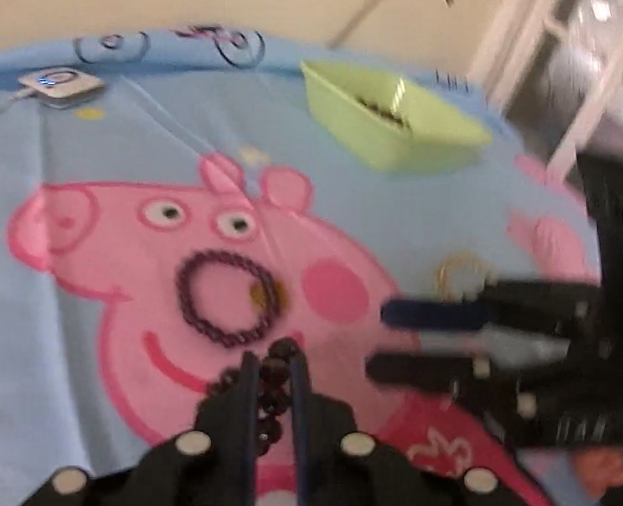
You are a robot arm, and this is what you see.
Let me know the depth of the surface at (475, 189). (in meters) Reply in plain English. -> From the viewpoint of this photo, the surface at (475, 189) is 0.406 m away.
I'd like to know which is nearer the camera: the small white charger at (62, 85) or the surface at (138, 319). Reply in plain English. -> Measured from the camera, the closer of the small white charger at (62, 85) and the surface at (138, 319) is the surface at (138, 319).
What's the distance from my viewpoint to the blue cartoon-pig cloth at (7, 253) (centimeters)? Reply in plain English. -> The blue cartoon-pig cloth at (7, 253) is at a depth of 17.3 cm.
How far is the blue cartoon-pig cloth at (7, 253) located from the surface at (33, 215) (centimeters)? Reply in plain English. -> The distance separating the blue cartoon-pig cloth at (7, 253) and the surface at (33, 215) is roughly 3.4 cm.
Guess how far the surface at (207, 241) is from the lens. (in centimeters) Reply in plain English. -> The estimated depth of the surface at (207, 241) from the camera is 22.9 cm.
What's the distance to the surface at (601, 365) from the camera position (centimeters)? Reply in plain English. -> From where the picture was taken, the surface at (601, 365) is about 12.9 cm away.
